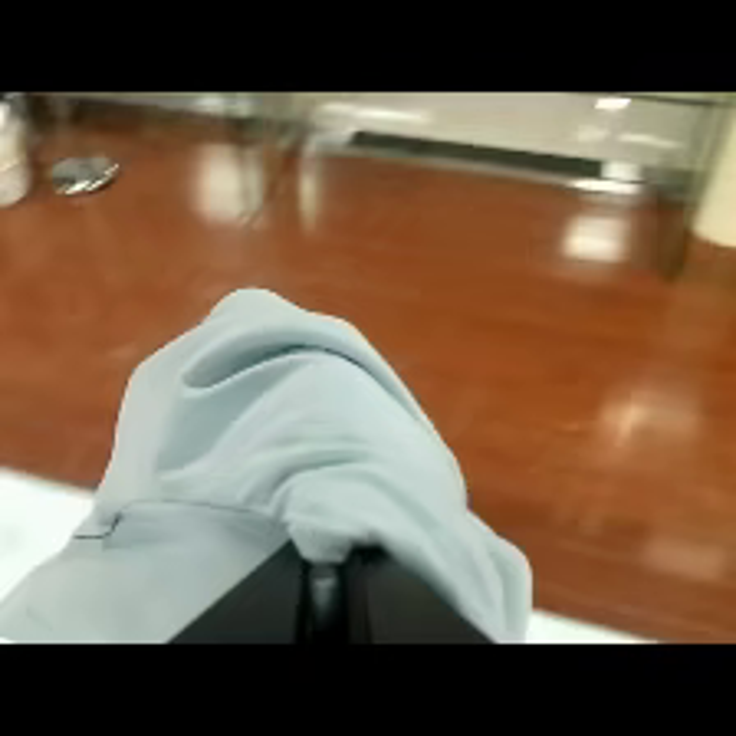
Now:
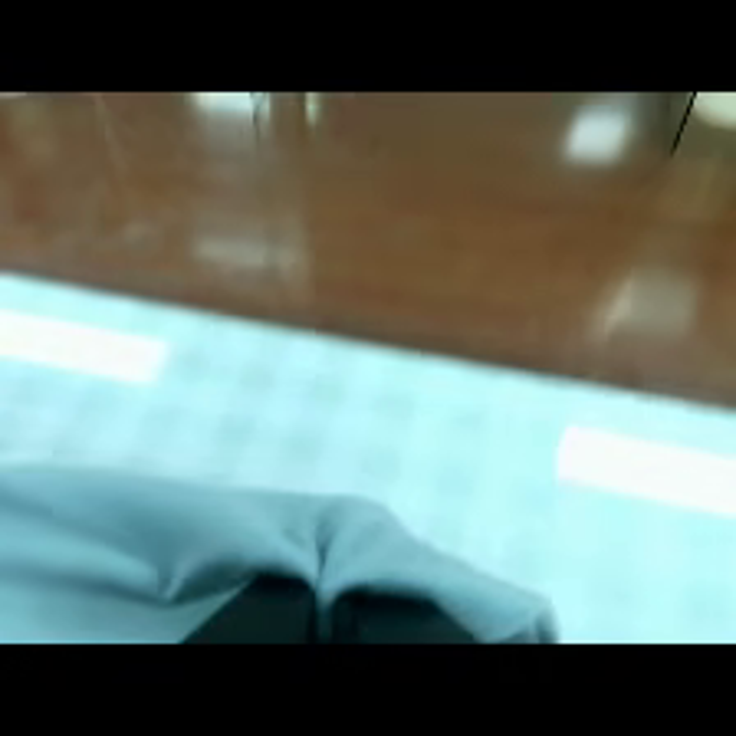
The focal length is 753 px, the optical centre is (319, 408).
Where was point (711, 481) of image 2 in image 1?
out of view
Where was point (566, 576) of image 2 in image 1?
out of view
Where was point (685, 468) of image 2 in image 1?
out of view
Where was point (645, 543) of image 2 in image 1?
out of view
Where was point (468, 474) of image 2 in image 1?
out of view
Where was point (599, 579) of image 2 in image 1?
out of view
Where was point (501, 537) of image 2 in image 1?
out of view
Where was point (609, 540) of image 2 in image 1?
out of view
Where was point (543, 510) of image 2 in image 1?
out of view
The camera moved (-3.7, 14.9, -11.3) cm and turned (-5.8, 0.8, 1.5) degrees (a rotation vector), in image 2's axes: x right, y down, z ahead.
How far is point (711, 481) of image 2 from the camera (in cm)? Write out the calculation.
Match in image 1: out of view, so can't triangulate
Estimated depth ≈ 74.6 cm
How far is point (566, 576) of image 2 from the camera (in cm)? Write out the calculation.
Match in image 1: out of view, so can't triangulate
Estimated depth ≈ 68.9 cm
